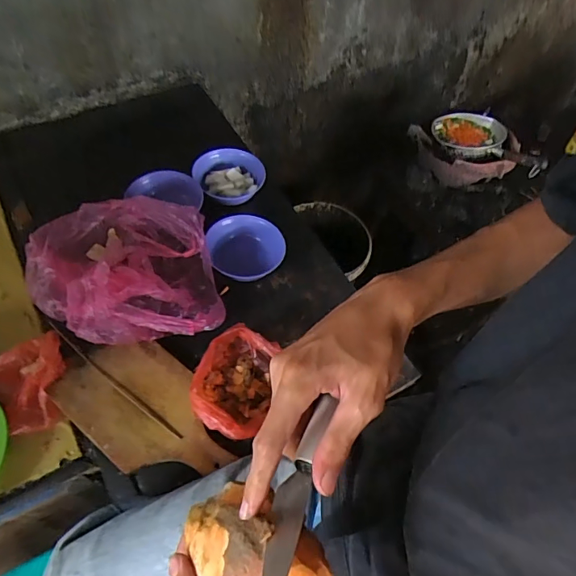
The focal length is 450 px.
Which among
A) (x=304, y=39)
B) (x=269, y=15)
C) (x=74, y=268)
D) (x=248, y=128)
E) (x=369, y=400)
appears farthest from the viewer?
(x=248, y=128)

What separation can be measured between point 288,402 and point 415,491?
0.434 feet

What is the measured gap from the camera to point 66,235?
80.9cm

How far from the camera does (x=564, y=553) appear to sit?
9.27 inches

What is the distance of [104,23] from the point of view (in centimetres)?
95.2

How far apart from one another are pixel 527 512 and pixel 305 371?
0.145m

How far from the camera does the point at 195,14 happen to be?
1.098m

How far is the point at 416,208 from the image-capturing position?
54.11 inches

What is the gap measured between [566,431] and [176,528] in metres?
0.405

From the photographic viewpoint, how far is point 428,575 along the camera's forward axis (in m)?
0.308

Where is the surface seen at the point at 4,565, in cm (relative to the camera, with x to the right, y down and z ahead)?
(-52.5, 51.4, 83.9)

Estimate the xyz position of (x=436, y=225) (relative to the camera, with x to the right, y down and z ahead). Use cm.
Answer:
(46.4, -19.5, 141.3)

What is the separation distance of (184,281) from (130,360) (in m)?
0.157

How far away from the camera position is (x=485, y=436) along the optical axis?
0.292m

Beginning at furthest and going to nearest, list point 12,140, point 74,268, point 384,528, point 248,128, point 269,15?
1. point 248,128
2. point 269,15
3. point 12,140
4. point 74,268
5. point 384,528

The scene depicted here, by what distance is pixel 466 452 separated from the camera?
30.1cm

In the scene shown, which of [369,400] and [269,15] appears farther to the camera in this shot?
[269,15]

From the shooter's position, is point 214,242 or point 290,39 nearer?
point 214,242

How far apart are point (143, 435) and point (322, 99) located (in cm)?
118.0

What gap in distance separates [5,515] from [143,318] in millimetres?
346

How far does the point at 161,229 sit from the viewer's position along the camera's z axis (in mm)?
810

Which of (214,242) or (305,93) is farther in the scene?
(305,93)

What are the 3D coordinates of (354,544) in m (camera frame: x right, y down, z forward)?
(0.060, 0.232, 0.410)
